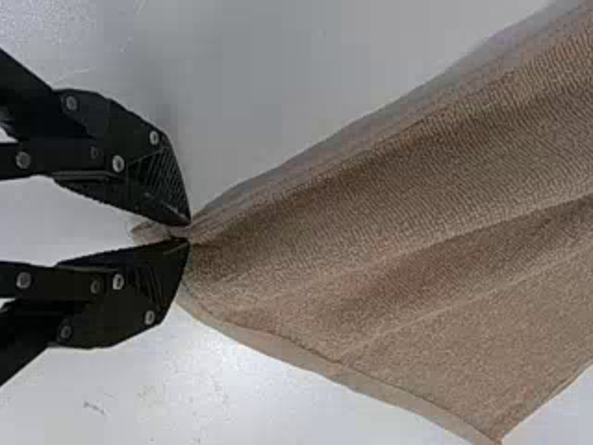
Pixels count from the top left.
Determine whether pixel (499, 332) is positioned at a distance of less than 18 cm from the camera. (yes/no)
no
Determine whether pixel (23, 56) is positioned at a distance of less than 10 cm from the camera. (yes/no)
no
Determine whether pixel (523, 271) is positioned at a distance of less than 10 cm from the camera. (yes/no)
no
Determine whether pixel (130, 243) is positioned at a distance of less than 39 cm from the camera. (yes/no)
yes
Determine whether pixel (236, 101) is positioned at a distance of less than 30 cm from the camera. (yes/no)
yes
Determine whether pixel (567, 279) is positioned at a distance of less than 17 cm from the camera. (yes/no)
no
